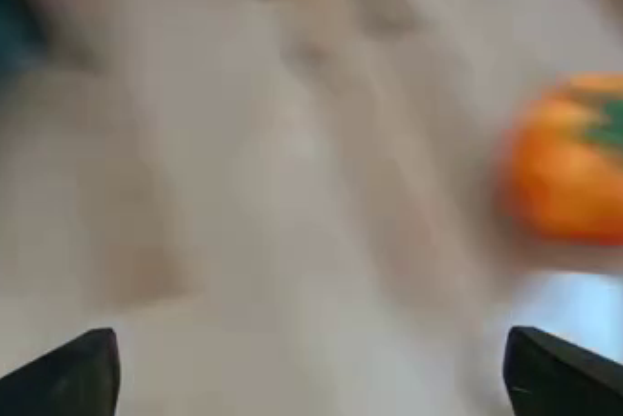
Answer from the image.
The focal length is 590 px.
<question>If this photo were flipped upside down, would the fruit at (x=605, y=162) appear above the garlic?</question>
<answer>No.</answer>
<question>With y measured upward from the image's bottom edge, which of the garlic or the fruit at (x=605, y=162) comes first when sorting by y ascending?</question>
<answer>The garlic.</answer>
<question>The garlic sits toward which compass direction, west or east, if this photo was taken with the camera level and looking north?</question>
<answer>East.</answer>
